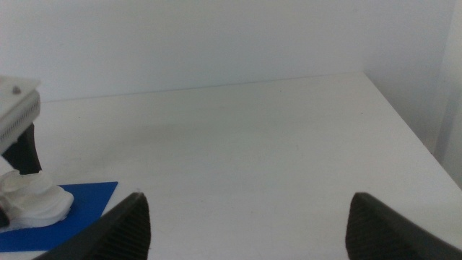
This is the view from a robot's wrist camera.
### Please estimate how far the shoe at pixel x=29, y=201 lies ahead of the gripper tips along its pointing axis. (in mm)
196

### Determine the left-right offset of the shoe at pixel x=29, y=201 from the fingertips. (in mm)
left by 219

